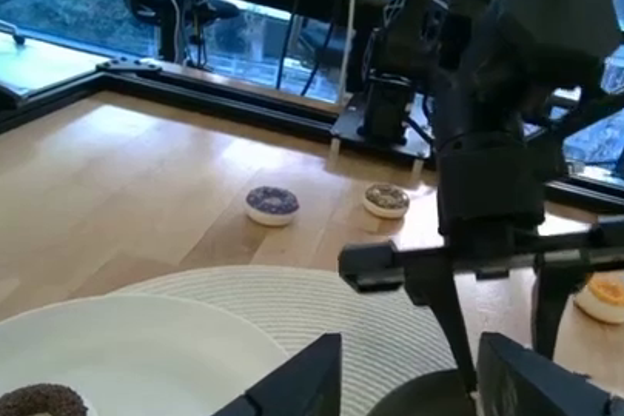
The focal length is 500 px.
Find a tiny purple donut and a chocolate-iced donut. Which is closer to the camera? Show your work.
Tiny purple donut: pixel (273, 199), depth ≈ 45.6 cm
Chocolate-iced donut: pixel (53, 399), depth ≈ 23.0 cm
Compare the depths: 23.0 < 45.6
Answer: chocolate-iced donut
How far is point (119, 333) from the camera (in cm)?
29.2
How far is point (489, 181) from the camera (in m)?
0.24
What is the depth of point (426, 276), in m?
0.28
